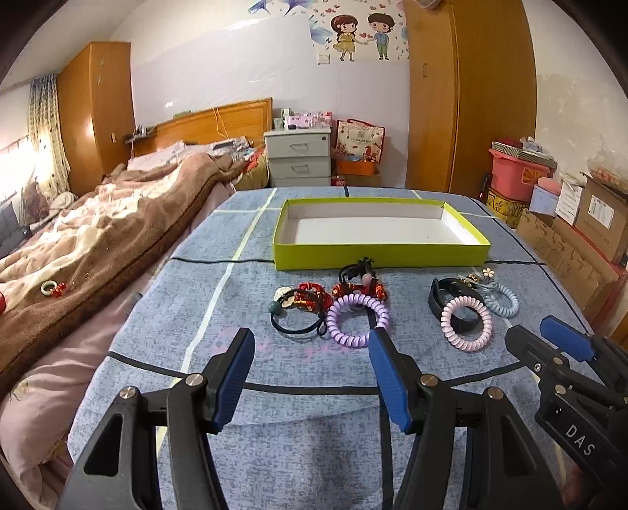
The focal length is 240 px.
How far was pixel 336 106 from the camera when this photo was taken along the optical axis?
1505mm

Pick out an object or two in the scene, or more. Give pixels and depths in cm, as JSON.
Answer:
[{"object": "green box", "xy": [379, 257], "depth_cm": 26.0}, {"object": "blue checked cloth", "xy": [314, 412], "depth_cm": 14.1}]

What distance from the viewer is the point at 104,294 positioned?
0.359 m

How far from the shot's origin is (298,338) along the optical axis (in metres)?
0.198

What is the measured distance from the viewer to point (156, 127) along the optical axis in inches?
61.27

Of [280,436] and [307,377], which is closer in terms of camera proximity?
[280,436]

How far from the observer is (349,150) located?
1.556m

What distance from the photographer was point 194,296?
0.240 m

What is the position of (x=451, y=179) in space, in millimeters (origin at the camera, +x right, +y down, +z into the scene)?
(706, -450, 994)

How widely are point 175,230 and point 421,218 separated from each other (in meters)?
0.613

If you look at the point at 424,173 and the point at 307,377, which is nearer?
the point at 307,377

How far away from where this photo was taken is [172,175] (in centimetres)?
99.8

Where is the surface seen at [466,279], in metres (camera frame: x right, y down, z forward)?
(0.173, 0.011, 0.228)

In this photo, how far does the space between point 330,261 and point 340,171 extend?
1507mm

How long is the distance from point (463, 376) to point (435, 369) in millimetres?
26

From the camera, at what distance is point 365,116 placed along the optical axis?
59.87 inches

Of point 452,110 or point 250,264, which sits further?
point 452,110

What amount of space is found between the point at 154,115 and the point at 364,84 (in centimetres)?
187.8
